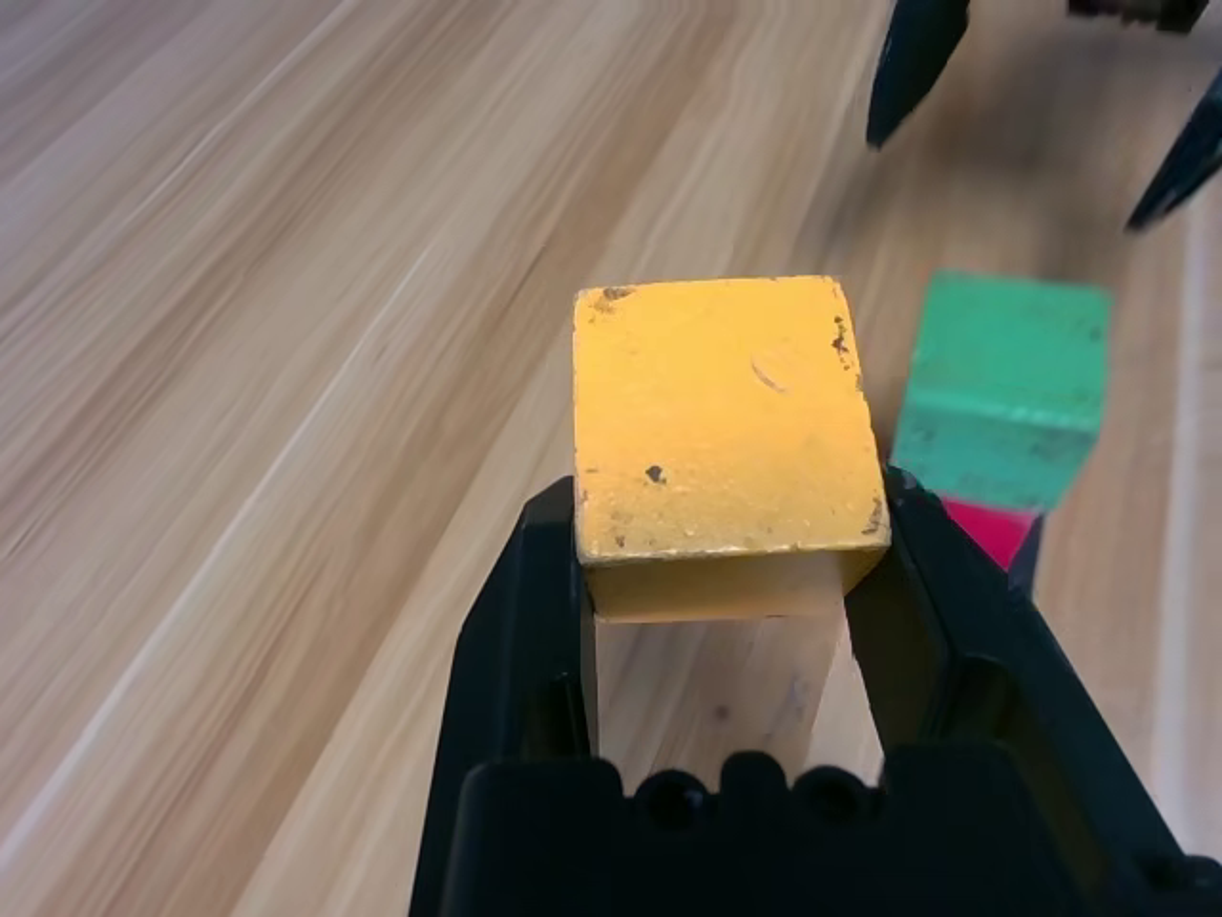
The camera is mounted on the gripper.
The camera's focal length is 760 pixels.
Taking the yellow block at (732, 501) as reference, the red block at (999, 530) appears on the right side in the photo.
The red block at (999, 530) is the target; the vertical direction the green block at (1007, 383) needs to travel in the image is down.
If the green block at (1007, 383) were picked up and set down at the yellow block at (732, 501), it would have traveled across the image to the left.
the depth move for the yellow block at (732, 501) to reach the red block at (999, 530), relative to the camera, is farther
toward the green block at (1007, 383), the camera-relative depth direction for the yellow block at (732, 501): farther
